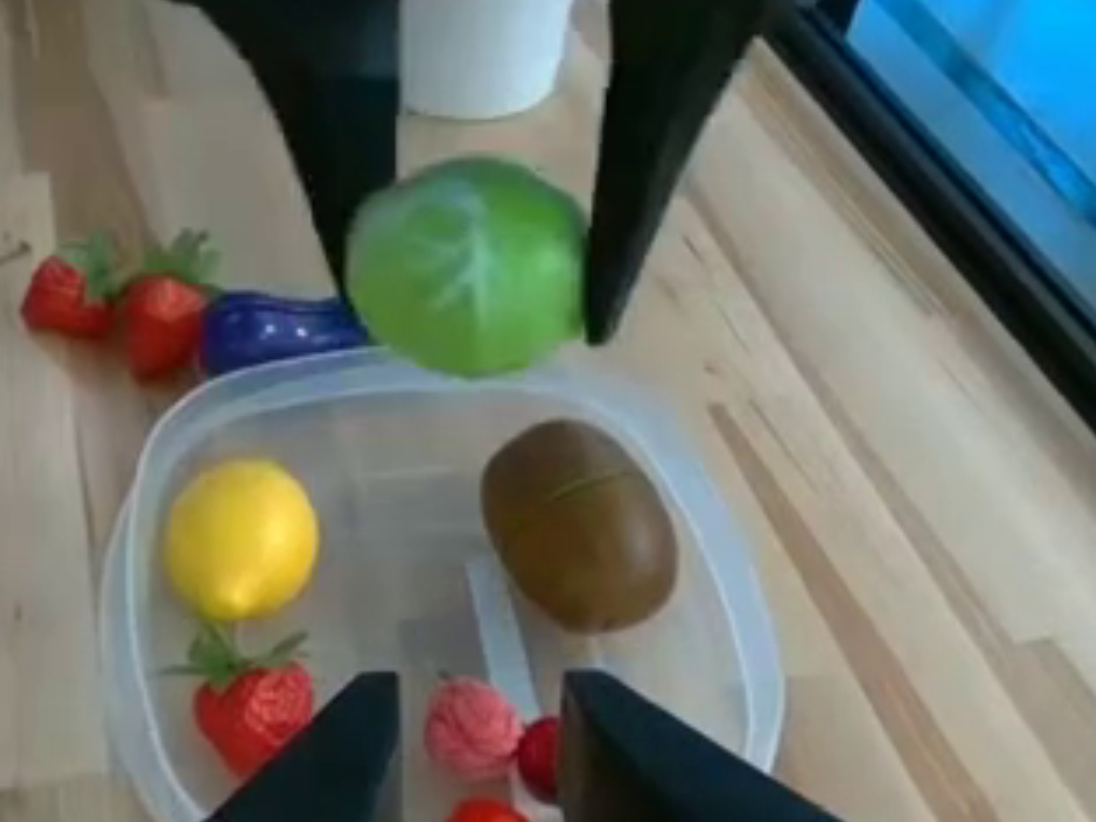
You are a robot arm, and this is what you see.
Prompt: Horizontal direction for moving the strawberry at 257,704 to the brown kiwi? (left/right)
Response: right

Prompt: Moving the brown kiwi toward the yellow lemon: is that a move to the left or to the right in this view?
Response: left

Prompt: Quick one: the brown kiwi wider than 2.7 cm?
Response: Yes.

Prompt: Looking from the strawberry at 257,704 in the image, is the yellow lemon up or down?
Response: up

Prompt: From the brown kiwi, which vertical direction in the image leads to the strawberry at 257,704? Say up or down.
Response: down

